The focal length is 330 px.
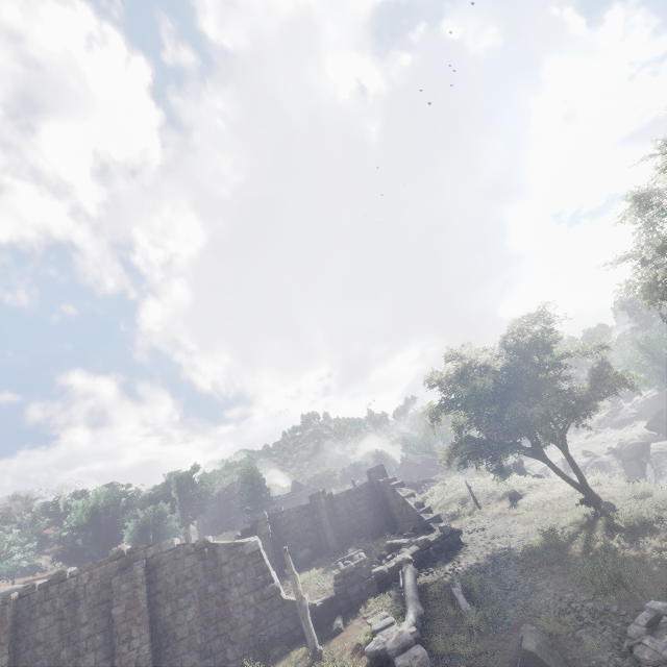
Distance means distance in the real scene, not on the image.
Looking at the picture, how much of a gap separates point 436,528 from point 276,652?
8.87 meters

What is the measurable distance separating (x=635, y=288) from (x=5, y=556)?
8112cm

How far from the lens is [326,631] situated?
1355 cm

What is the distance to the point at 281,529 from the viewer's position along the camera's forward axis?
24062mm

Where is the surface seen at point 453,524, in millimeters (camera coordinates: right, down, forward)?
(7540, 11979, 20891)

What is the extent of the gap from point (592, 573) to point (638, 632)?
2141 millimetres

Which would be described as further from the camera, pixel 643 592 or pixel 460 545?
pixel 460 545

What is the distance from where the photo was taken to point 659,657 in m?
6.80

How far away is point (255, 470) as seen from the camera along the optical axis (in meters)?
40.9

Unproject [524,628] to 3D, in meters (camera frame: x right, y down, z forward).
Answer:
(4.73, 7.31, 8.25)

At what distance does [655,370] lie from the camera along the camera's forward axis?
45406 mm

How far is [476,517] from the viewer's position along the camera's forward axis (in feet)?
68.4

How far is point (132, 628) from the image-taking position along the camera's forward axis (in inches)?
531

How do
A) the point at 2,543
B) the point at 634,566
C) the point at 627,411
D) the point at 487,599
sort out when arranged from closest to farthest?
the point at 634,566 → the point at 487,599 → the point at 2,543 → the point at 627,411

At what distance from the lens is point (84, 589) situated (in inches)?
564

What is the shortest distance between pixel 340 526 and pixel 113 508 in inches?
1648

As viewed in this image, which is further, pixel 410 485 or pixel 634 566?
pixel 410 485

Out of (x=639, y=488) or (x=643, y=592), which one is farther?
(x=639, y=488)

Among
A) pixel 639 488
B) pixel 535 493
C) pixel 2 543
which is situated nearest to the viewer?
pixel 639 488

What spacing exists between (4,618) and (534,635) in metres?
19.3

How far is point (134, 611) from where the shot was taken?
13789mm

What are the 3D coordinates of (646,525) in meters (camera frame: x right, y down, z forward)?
(11.03, 6.77, 11.75)

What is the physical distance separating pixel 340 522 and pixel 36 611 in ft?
55.4
